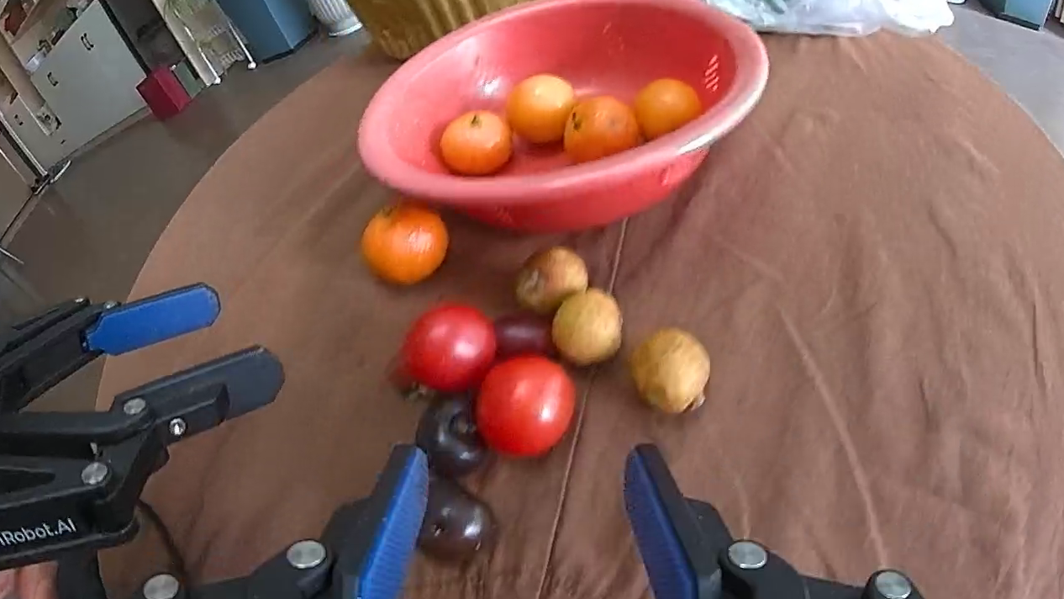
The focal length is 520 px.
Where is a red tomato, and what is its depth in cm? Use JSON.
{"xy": [524, 405], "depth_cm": 15.8}
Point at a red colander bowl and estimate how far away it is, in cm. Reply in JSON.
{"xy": [608, 40], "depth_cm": 27.3}
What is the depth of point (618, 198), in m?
0.19
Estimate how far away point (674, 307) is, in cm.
19.4
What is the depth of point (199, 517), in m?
0.19
